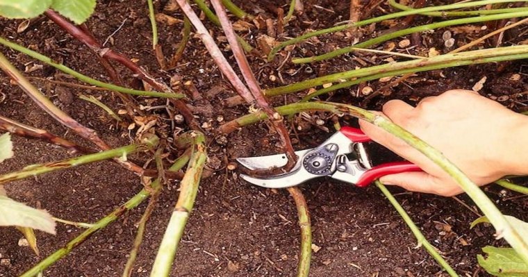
distance camera to the surface at 297,126 (inches): 36
measured depth of the thorny stem seen at 124,62 (inches): 31
range the thorny stem seen at 124,62 to the pruning shears seen at 327,163 (inches): 8
